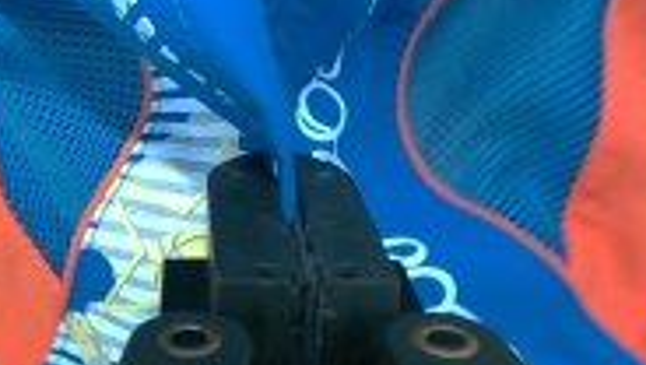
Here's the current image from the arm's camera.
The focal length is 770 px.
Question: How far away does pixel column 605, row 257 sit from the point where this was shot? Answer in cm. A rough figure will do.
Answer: 18 cm.

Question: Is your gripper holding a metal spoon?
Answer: No, it isn't.

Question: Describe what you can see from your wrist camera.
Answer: My dark gripper is pinching a fold of blue fabric. Around it are blue mesh panels edged in orange-red, more orange-red material at the sides, and blue fabric with white looping marks. To the left is a striped, patterned area with yellow shapes.

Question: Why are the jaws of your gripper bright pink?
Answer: They aren't pink; my gripper's jaws are black.

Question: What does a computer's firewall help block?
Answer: Unauthorized network traffic.

